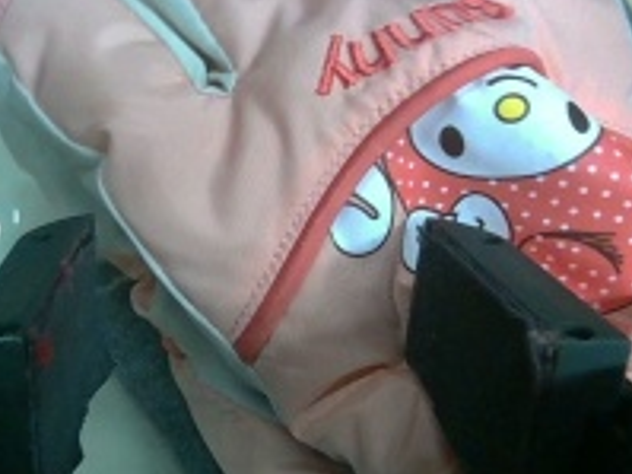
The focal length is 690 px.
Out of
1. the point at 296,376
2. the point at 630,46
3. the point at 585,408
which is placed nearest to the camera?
the point at 585,408

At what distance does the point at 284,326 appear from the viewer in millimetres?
89

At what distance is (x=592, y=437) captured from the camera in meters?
0.071

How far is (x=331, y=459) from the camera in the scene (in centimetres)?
10.0

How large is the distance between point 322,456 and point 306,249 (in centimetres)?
3.3

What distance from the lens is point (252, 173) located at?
3.37 inches

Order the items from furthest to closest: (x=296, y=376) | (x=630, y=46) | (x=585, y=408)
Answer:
(x=630, y=46) → (x=296, y=376) → (x=585, y=408)

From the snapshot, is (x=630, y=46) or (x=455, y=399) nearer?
(x=455, y=399)

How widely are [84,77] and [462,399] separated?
0.201 feet

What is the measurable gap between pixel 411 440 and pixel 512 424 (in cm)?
1.8

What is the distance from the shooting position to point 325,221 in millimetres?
87

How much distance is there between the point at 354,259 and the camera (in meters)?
0.090

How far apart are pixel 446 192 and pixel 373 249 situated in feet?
0.039

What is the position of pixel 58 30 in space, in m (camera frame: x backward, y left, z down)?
(-0.090, 0.035, -0.029)

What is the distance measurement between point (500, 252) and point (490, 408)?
0.70 inches

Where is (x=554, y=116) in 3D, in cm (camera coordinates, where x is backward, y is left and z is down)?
(-9.0, -2.8, -1.5)

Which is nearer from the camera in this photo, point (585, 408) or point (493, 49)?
point (585, 408)

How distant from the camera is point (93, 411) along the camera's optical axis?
17.3cm

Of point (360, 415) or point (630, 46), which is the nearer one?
point (360, 415)

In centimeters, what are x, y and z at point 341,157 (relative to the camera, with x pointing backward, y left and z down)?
(-8.7, -0.3, -1.0)

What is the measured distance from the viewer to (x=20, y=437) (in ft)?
0.213

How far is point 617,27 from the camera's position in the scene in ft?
0.365

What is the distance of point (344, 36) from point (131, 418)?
12.4cm
